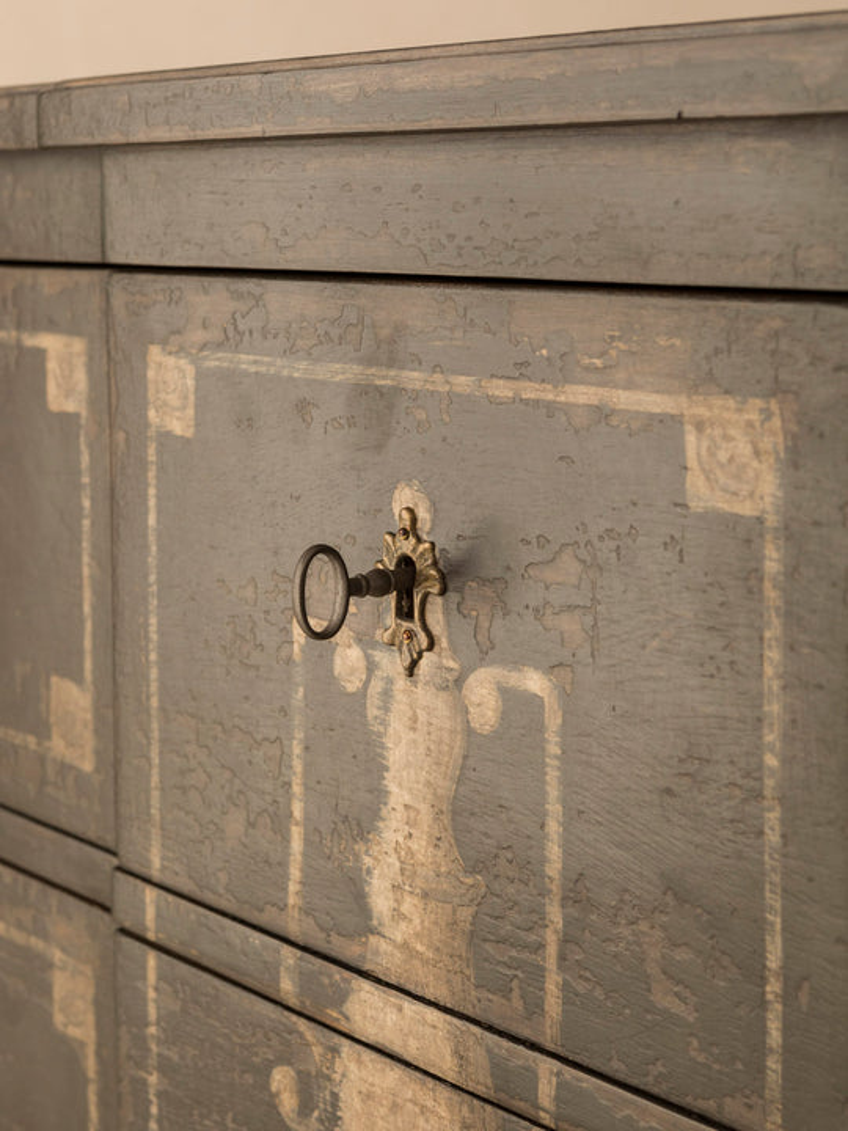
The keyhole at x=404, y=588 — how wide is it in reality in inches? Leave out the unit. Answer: 0.3
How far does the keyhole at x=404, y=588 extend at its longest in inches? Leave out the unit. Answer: 1.1
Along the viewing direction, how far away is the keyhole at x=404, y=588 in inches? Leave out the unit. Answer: 37.9
